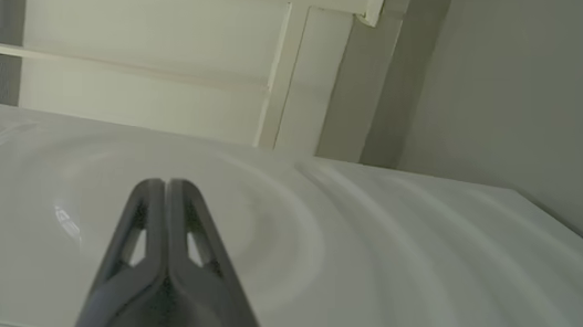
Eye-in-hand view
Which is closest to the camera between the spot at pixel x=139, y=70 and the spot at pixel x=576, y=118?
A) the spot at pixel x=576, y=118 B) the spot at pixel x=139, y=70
A) the spot at pixel x=576, y=118
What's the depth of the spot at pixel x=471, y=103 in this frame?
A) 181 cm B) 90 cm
B) 90 cm
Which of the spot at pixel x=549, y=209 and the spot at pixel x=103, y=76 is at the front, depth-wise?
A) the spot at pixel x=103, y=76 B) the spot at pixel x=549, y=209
B) the spot at pixel x=549, y=209
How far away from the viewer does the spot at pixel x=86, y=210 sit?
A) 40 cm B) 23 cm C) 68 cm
A) 40 cm
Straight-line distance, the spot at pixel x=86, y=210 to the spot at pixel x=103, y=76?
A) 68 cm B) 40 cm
A) 68 cm
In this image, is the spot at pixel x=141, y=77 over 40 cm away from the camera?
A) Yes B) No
A) Yes
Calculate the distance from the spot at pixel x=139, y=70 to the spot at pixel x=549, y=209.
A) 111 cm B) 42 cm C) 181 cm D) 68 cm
D) 68 cm
